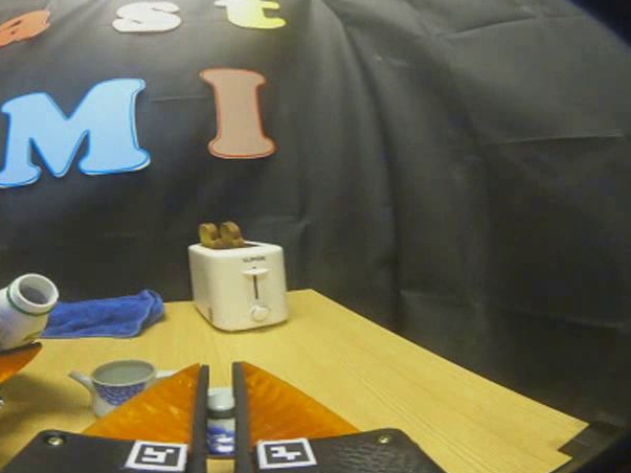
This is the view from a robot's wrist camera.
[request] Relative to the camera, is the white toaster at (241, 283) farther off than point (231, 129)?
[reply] No
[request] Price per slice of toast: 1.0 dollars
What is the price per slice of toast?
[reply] The price per slice of toast is 1.0 dollars.
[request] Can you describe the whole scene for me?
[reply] A gripper with orange fingers reaches over a light wooden table that has a white toaster with bread-like slices in it, a blue cloth, a small white and blue pot with a spout, and a white container lying tilted at the left. Behind the table hangs a dark cloth backdrop with colourful letters on it, including a blue M and a brownish I.
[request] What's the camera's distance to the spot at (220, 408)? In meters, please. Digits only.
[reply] 0.103
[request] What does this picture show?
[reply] It shows a robot-style gripper over a wooden table with a white toaster, a blue cloth and some white containers, in front of a black backdrop with colourful letters.
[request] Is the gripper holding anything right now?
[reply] The gripper does not clearly appear to be holding anything, though a small white and blue object is visible in the gap between its fingers.
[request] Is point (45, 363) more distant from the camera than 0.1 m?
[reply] Yes
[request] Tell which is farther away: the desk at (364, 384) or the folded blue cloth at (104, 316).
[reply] folded blue cloth
